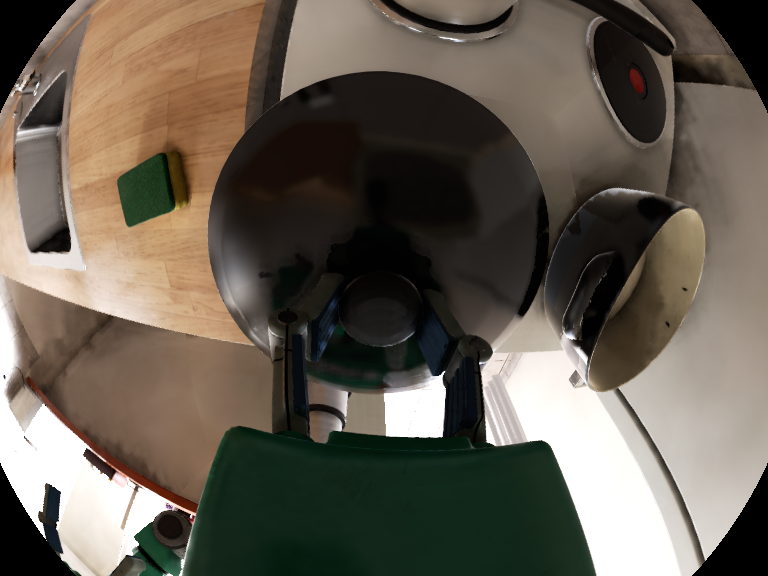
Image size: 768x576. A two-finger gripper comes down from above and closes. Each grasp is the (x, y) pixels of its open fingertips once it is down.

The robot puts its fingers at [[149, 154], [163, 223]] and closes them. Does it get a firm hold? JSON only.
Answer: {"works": true}

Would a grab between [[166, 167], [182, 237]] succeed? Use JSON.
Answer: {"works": false, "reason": "finger_hits_object"}

